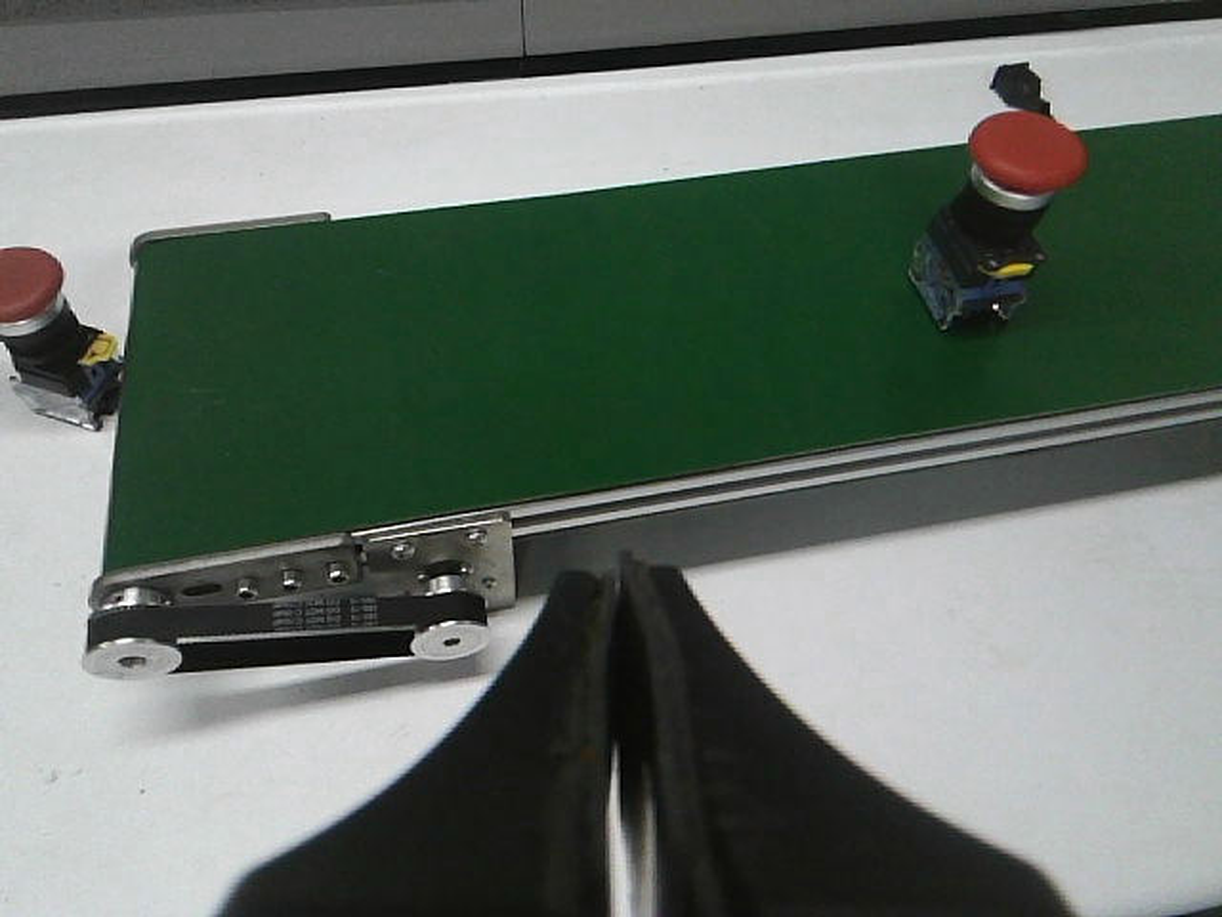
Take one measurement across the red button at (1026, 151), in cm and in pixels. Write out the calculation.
Actual size ≈ 3.7 cm
Edge pixels: (973, 134), (1083, 171)
Size in pixels = sqrt((1083 - 973)^2 + (171 - 134)^2) = 116 px
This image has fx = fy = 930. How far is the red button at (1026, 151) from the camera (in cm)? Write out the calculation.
Depth = focal length * actual size / size in pixels = 930 * 3.7 / 116 = 29.7 cm
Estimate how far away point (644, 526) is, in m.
0.39
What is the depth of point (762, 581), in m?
0.37
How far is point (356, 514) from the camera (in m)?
0.31
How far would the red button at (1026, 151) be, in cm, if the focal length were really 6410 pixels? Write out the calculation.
Depth = focal length * actual size / size in pixels = 6410 * 3.7 / 116 = 204.5 cm
